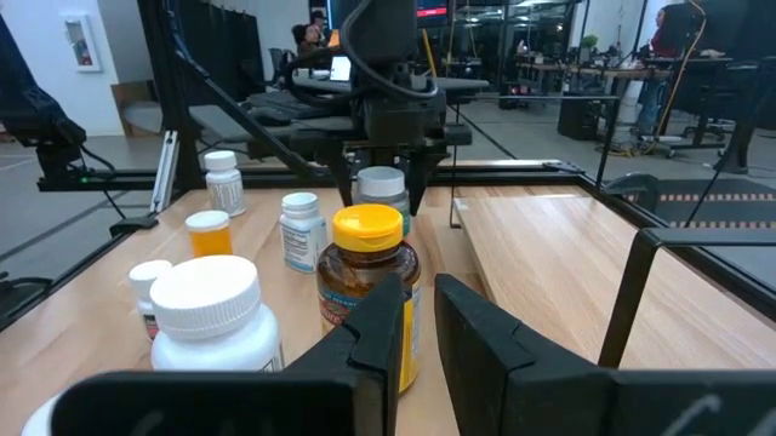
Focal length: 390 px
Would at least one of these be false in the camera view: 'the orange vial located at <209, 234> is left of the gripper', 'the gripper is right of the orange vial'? no
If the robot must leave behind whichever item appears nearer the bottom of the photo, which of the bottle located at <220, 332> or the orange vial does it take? the orange vial
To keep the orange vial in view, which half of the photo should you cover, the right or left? right
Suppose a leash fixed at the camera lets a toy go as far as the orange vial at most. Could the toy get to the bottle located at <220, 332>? yes
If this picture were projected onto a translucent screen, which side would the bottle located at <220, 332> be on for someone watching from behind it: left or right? right
